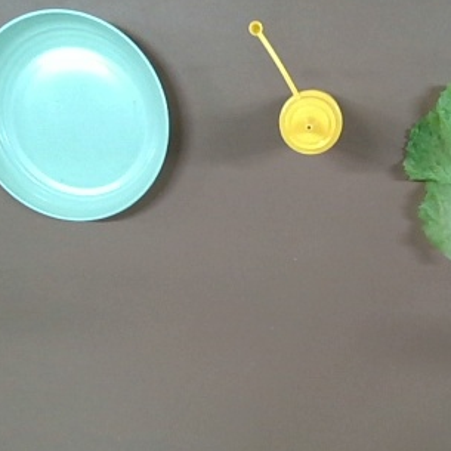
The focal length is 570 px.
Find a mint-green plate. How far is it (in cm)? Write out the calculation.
Location: (68, 111)
Endpoints: (68, 11), (68, 219)
Size in pixels = 219 - 11 = 208 px
True size ≈ 20.0 cm
Distance = focal length × true size / size in pixels = 570 × 20.0 / 208 = 54.8 cm
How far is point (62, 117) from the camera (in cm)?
57.4
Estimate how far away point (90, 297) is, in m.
0.635
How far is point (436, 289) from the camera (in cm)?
61.1
